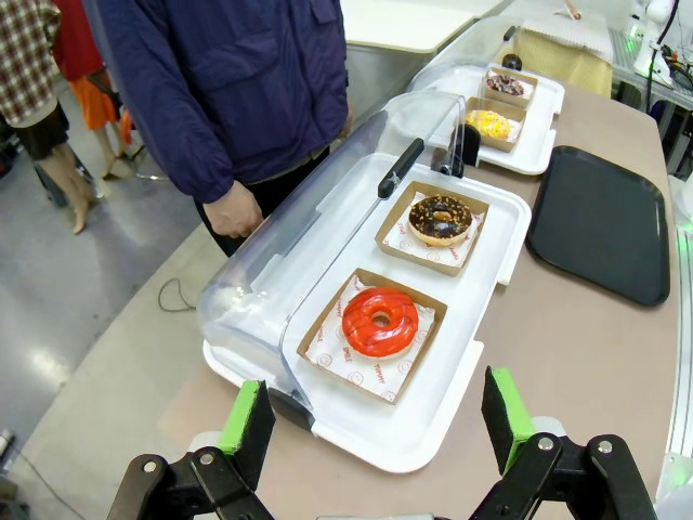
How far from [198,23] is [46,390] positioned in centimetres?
177.7

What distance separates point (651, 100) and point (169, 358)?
2634 millimetres

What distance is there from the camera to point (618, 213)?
0.587 m

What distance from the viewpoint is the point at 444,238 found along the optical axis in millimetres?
539

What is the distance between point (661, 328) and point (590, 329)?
0.436 feet

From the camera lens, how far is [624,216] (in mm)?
584

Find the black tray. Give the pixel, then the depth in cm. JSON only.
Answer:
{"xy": [603, 223], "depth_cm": 57.4}

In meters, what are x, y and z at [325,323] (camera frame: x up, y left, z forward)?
(-0.071, 0.026, 0.480)

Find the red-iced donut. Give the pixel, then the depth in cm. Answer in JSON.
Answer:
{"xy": [381, 322], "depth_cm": 46.9}

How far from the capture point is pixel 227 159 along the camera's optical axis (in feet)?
1.981

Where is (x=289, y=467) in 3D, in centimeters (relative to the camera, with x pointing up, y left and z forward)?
(-22.0, 6.2, 38.8)

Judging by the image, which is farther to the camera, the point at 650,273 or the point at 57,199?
the point at 57,199

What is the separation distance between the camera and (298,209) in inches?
15.39

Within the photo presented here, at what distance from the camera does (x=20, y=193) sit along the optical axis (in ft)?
8.121

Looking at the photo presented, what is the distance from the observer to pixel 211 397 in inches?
17.58

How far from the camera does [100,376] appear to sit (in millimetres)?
1426

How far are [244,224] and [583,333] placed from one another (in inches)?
23.32

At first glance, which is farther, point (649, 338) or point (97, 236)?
point (97, 236)

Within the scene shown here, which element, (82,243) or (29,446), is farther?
(82,243)
